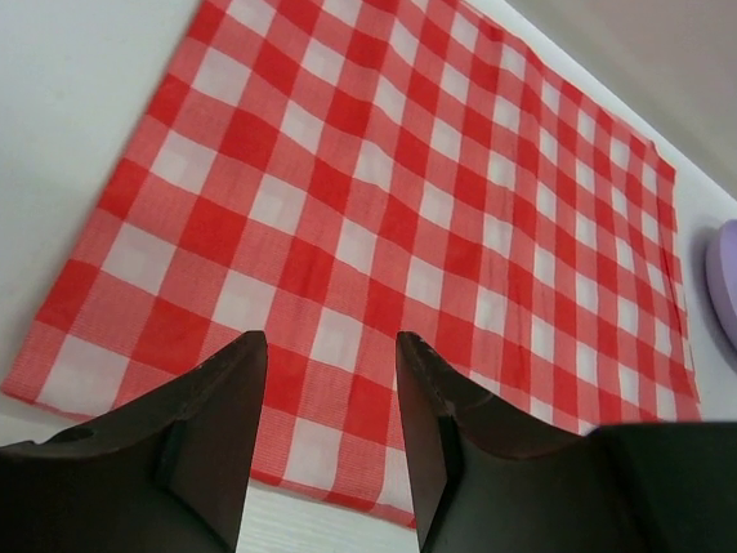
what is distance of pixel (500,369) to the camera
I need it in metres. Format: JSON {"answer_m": 0.349}
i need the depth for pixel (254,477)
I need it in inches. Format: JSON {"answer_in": 9.3}
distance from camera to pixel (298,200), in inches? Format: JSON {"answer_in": 12.0}
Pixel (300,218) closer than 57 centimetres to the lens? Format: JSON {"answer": true}
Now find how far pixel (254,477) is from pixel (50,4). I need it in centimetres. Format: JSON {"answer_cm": 26.8}
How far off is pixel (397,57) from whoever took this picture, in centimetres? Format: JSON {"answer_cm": 39.5}
